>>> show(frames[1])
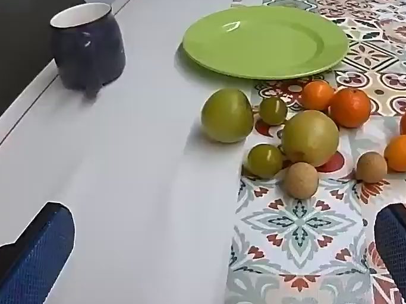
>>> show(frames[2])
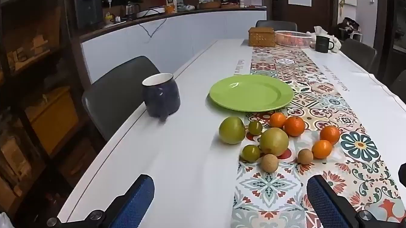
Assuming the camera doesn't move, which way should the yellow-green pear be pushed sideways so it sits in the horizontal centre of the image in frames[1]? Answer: Left.
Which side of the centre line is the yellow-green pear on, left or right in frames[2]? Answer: Right.
